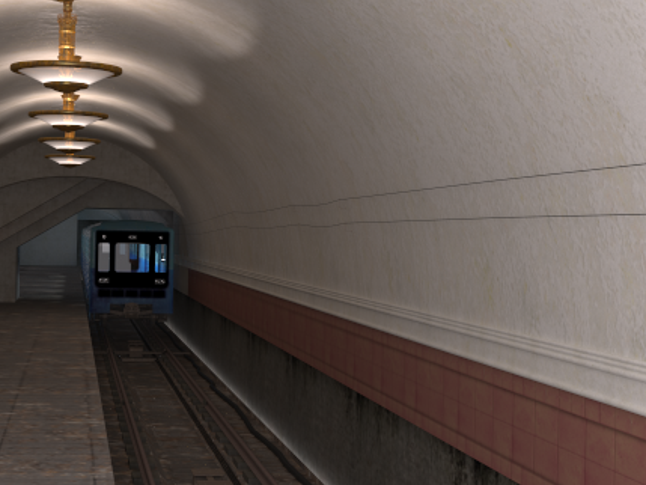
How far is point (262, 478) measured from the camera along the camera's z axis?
1493cm

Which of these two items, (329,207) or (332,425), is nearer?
(329,207)

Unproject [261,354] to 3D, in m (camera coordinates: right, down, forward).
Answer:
(-0.95, 1.71, 20.36)

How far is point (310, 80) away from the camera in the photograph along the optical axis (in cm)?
1149

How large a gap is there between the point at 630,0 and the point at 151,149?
2230 centimetres

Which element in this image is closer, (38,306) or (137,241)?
(38,306)

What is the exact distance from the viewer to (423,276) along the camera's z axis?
10608 millimetres

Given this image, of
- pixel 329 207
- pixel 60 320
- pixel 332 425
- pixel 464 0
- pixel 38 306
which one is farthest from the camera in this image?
pixel 38 306

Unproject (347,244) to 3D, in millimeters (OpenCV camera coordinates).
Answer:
(235, 23, 13381)

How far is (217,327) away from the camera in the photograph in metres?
26.5

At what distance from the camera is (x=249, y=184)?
18797mm

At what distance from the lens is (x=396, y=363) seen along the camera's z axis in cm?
1155

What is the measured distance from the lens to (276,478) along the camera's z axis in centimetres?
1557

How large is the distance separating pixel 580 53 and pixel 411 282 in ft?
15.8

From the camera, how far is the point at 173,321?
3767cm

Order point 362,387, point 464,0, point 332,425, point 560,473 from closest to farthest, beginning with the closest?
point 464,0
point 560,473
point 362,387
point 332,425

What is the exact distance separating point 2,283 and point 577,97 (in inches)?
1098

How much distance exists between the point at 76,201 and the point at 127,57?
57.3 feet

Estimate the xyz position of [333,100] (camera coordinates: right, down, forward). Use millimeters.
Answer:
(85, -1203, 11319)

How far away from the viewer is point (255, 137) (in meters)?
16.0

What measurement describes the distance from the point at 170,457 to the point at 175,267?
1892 cm

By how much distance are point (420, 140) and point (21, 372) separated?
875 centimetres
